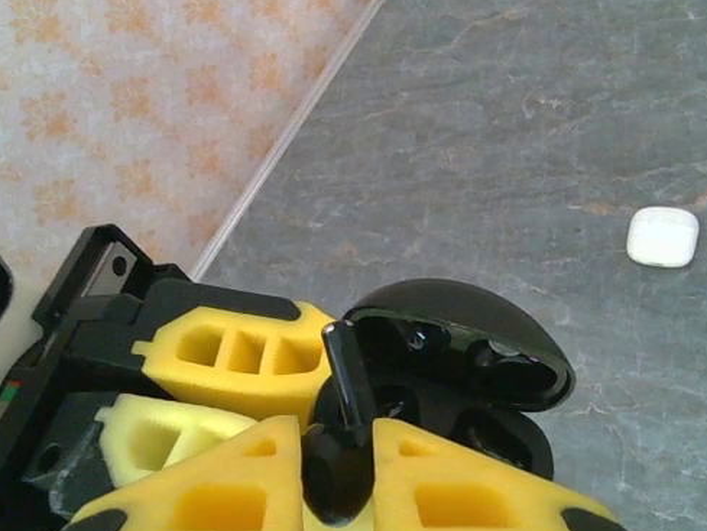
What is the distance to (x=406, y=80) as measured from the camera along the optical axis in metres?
0.65

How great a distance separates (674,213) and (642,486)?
19.4cm

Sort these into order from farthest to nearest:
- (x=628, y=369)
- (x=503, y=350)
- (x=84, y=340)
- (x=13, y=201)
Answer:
(x=13, y=201)
(x=628, y=369)
(x=84, y=340)
(x=503, y=350)

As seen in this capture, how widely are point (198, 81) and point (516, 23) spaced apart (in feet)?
1.24

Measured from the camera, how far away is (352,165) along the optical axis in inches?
24.87

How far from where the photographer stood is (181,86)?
668 millimetres

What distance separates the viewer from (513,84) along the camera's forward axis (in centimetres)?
56.7

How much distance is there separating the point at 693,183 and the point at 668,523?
0.25 metres

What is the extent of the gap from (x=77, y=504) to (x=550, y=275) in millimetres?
416

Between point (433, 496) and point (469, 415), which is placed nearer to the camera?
point (433, 496)

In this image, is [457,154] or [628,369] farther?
[457,154]

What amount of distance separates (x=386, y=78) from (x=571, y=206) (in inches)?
11.42

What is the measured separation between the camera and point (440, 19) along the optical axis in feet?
2.18

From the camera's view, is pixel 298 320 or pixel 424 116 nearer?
pixel 298 320

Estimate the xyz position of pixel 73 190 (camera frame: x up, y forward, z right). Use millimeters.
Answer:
(84, 619, -314)

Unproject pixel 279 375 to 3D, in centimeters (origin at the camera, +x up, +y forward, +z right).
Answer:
(-2.5, 13.1, -1.7)

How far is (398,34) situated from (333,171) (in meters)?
0.20

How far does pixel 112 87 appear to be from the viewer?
609mm

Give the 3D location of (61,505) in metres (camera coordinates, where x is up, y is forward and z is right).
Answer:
(-0.048, 0.113, -0.058)

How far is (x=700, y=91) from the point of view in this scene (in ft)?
1.53

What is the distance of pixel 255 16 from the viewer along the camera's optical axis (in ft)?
2.31

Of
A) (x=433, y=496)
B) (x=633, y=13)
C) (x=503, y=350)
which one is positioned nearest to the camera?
(x=433, y=496)

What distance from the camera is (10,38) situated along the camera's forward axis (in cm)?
52.4
